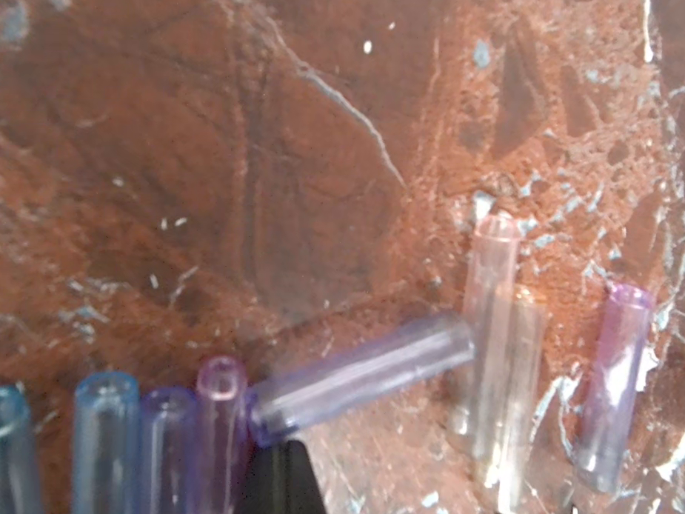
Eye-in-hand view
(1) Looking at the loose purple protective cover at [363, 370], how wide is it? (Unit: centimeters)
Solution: I'd say 1.0 centimeters.
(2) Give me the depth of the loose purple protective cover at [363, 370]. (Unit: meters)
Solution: Roughly 0.100 meters.
